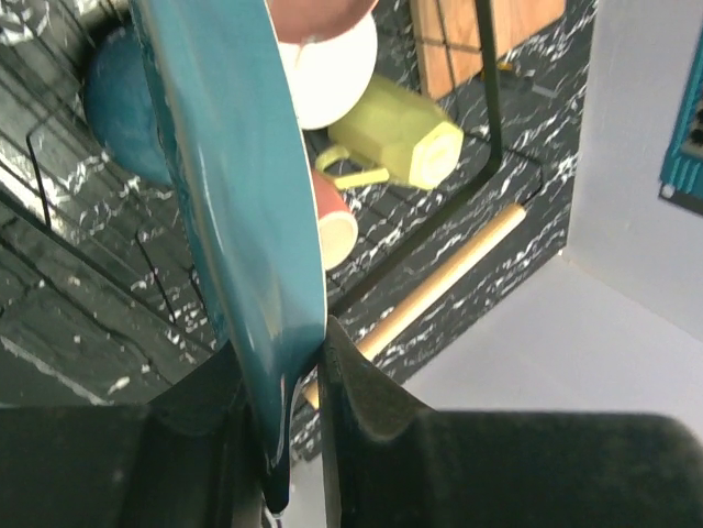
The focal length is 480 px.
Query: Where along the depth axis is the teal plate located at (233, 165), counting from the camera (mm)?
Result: I'd say 95 millimetres.
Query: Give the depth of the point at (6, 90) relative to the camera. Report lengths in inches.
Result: Somewhere near 12.1 inches.
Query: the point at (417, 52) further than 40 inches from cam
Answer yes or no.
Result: no
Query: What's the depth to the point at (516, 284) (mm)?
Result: The camera is 1028 millimetres from the point at (516, 284).
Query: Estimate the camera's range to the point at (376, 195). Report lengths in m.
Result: That's 0.606 metres.
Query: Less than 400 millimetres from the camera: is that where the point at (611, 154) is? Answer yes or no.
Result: no
